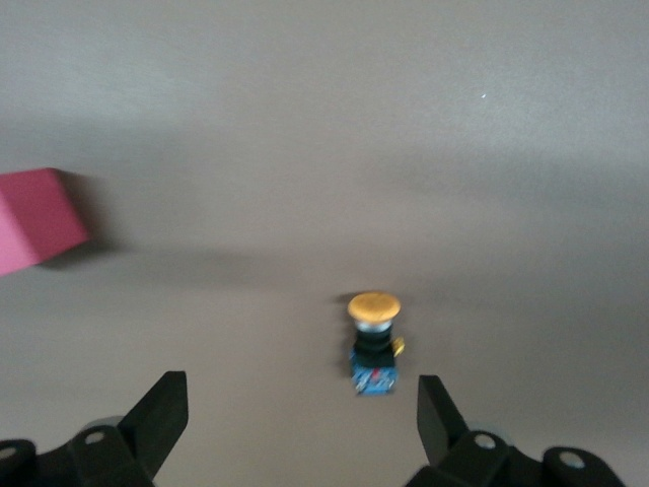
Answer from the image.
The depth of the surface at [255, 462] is 37 cm.
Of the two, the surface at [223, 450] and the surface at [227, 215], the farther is the surface at [223, 450].
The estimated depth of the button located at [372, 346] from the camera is 31 cm.
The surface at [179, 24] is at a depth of 27 cm.
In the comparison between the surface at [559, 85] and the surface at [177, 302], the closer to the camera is the surface at [559, 85].
